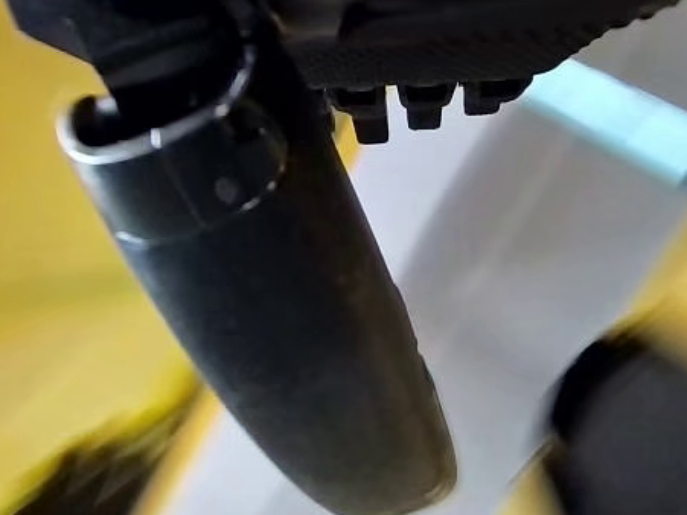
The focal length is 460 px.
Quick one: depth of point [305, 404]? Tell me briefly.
Around 6.4 centimeters.
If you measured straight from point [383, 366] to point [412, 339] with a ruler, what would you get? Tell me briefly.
Approximately 0.7 centimeters.
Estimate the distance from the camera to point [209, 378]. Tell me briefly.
Roughly 6.4 centimeters from the viewpoint.
